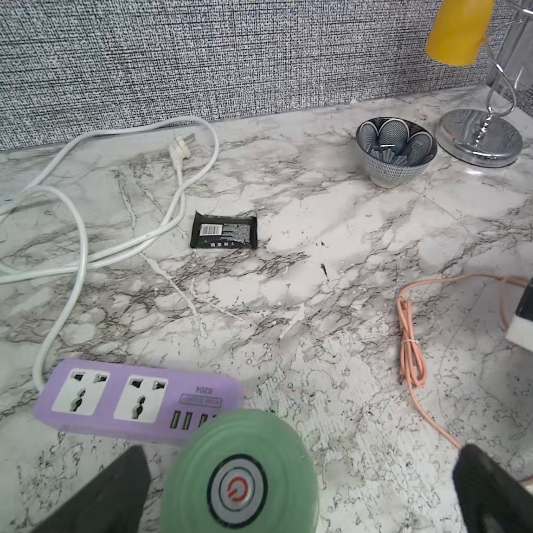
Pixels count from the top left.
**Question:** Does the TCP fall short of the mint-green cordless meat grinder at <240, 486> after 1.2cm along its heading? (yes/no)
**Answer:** yes

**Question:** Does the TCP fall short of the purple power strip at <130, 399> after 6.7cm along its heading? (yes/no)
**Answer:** yes

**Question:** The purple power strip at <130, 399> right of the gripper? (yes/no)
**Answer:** no

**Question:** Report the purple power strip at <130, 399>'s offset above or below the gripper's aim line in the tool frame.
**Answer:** down by 9.9cm

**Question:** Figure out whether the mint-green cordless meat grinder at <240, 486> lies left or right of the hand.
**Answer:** left

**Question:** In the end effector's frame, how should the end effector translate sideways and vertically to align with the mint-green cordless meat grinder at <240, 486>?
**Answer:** left by 2.7cm and down by 5.9cm

